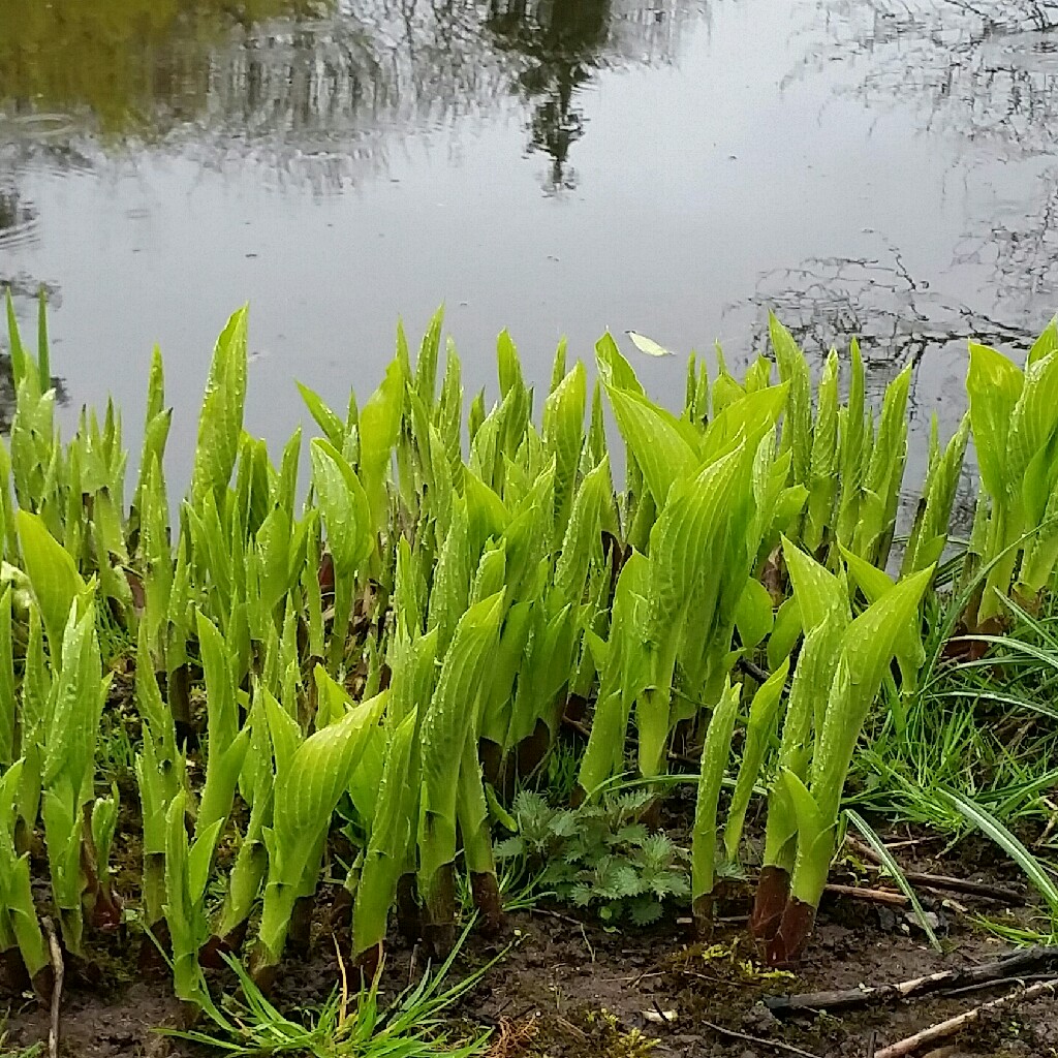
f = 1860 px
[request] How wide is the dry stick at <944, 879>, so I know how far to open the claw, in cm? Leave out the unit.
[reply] 0.9
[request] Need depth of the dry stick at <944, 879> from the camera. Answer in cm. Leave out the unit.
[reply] 128.1
